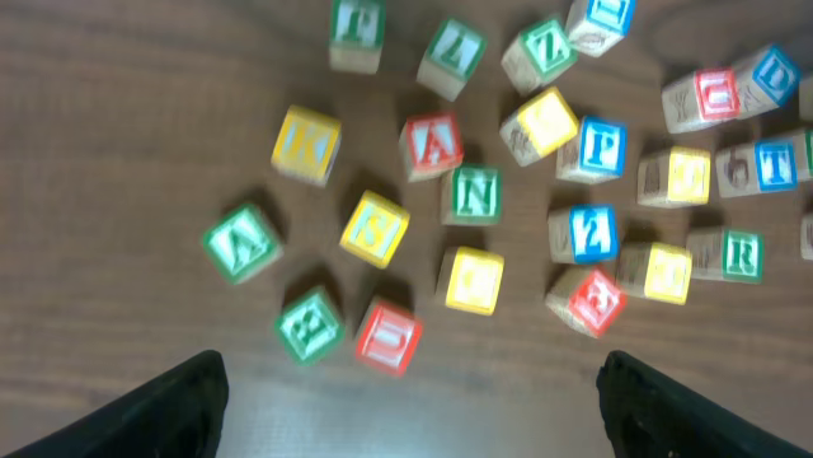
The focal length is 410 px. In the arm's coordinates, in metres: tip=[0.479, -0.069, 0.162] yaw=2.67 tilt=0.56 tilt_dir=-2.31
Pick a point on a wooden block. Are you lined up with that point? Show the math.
Wooden block: at (379, 220)
Where the gripper would land: (365, 307)
Offset right in the image ~ 0.007 m
Offset up in the image ~ 0.051 m
Image right, in the arm's axes = (cos(yaw), sin(yaw)) = (cos(2.67), sin(2.67)) = (-0.891, 0.454)
Image up, in the arm's axes = (-sin(yaw), cos(yaw)) = (-0.454, -0.891)
Move = offset right * image right + offset up * image up = 0.007 * (-0.891, 0.454) + 0.051 * (-0.454, -0.891) = (-0.029, -0.042) m
Goal = tip + move = (0.479, -0.069) + (-0.029, -0.042) = (0.450, -0.111) m
Length of the move = sqrt((-0.029)**2 + (-0.042)**2) = 0.051 m
Lined up (within 0.02 m)? 0.051 >= 0.02, so no
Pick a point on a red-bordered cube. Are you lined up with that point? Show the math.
Red-bordered cube: at (390, 326)
Where the gripper would land: (365, 307)
Offset right in the image ~ 0.013 m
Offset up in the image ~ -0.009 m
Image right, in the arm's axes = (cos(yaw), sin(yaw)) = (cos(2.67), sin(2.67)) = (-0.891, 0.454)
Image up, in the arm's axes = (-sin(yaw), cos(yaw)) = (-0.454, -0.891)
Move = offset right * image right + offset up * image up = 0.013 * (-0.891, 0.454) + (-0.009) * (-0.454, -0.891) = (-0.007, 0.014) m
Goal = tip + move = (0.479, -0.069) + (-0.007, 0.014) = (0.472, -0.055) m
Length of the move = sqrt((-0.007)**2 + 0.014**2) = 0.016 m
Lined up (within 0.02 m)? 0.016 < 0.02, so yes
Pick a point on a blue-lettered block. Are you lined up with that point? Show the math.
Blue-lettered block: at (591, 157)
Where the gripper would land: (365, 307)
Offset right in the image ~ 0.137 m
Offset up in the image ~ 0.092 m
Image right, in the arm's axes = (cos(yaw), sin(yaw)) = (cos(2.67), sin(2.67)) = (-0.891, 0.454)
Image up, in the arm's axes = (-sin(yaw), cos(yaw)) = (-0.454, -0.891)
Move = offset right * image right + offset up * image up = 0.137 * (-0.891, 0.454) + 0.092 * (-0.454, -0.891) = (-0.164, -0.020) m
Goal = tip + move = (0.479, -0.069) + (-0.164, -0.020) = (0.315, -0.089) m
Length of the move = sqrt((-0.164)**2 + (-0.020)**2) = 0.165 m
Lined up (within 0.02 m)? 0.165 >= 0.02, so no
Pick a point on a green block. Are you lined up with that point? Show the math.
Green block: at (309, 326)
Where the gripper would land: (365, 307)
Offset right in the image ~ -0.030 m
Offset up in the image ~ -0.009 m
Image right, in the arm's axes = (cos(yaw), sin(yaw)) = (cos(2.67), sin(2.67)) = (-0.891, 0.454)
Image up, in the arm's axes = (-sin(yaw), cos(yaw)) = (-0.454, -0.891)
Move = offset right * image right + offset up * image up = -0.030 * (-0.891, 0.454) + (-0.009) * (-0.454, -0.891) = (0.031, -0.006) m
Goal = tip + move = (0.479, -0.069) + (0.031, -0.006) = (0.510, -0.075) m
Length of the move = sqrt(0.031**2 + (-0.006)**2) = 0.032 m
Lined up (within 0.02 m)? 0.032 >= 0.02, so no
